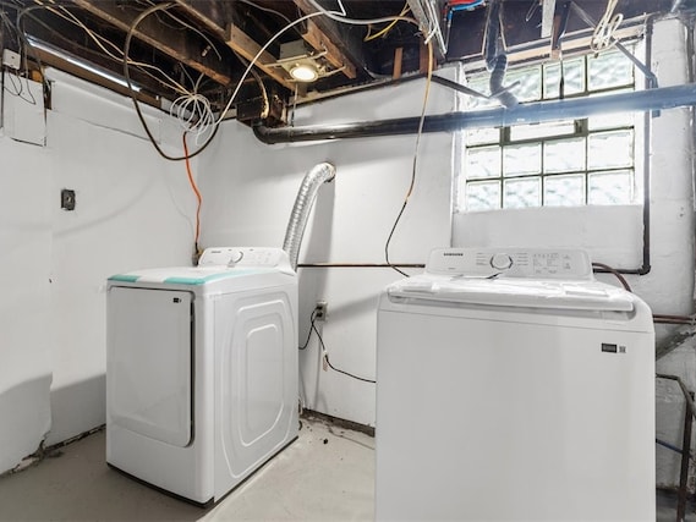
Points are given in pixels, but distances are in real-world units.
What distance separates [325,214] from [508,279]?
49.3 inches

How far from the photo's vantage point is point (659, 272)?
150cm

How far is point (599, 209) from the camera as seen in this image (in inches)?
62.4

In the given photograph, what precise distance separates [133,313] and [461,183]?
1848 mm

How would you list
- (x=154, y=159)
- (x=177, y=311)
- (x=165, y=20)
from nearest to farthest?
(x=177, y=311) < (x=165, y=20) < (x=154, y=159)

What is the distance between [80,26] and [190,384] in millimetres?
1970

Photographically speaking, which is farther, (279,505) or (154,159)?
(154,159)

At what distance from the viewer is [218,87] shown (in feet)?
8.03

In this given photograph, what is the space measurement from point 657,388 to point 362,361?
1.40 meters

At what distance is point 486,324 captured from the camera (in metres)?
0.94

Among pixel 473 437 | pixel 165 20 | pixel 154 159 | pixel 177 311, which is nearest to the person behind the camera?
pixel 473 437

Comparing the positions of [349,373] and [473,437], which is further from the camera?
[349,373]

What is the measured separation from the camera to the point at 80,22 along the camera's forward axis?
171 centimetres

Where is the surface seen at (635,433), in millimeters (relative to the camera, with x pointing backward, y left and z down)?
(-808, -694, 416)

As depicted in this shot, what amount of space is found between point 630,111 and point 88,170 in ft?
9.28

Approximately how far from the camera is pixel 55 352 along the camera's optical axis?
180 centimetres

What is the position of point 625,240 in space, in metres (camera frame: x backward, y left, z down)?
(-1.55, -1.29, -0.10)

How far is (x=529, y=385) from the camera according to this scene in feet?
2.91

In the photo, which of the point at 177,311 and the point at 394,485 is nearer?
the point at 394,485

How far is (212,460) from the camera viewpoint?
4.58 ft

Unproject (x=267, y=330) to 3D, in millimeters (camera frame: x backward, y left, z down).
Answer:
(-1683, 415, 357)

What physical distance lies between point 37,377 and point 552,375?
234cm

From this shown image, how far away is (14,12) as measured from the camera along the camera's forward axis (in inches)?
64.9
